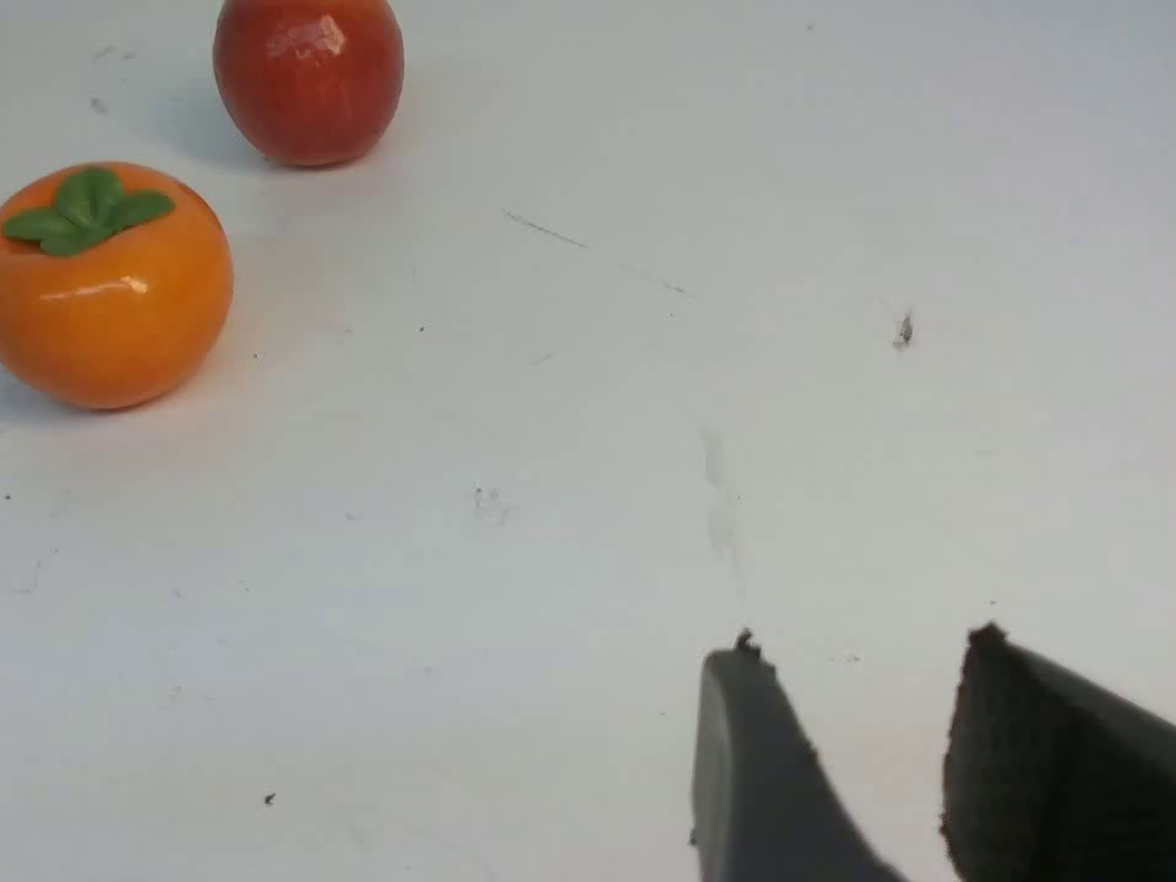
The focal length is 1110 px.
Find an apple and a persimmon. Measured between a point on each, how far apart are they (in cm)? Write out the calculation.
Apple: at (308, 53), depth ≈ 43.3 cm
Persimmon: at (101, 267), depth ≈ 33.3 cm
Difference across the image ≈ 11.3 cm
Depth difference = 43.3 - 33.3 = 10.0 cm
Total distance = √(difference across the image² + depth difference²) = √(11.3² + 10.0²) = 15.1 cm
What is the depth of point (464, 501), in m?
0.32
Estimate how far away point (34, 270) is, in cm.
33.5
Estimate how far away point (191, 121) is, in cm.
53.1
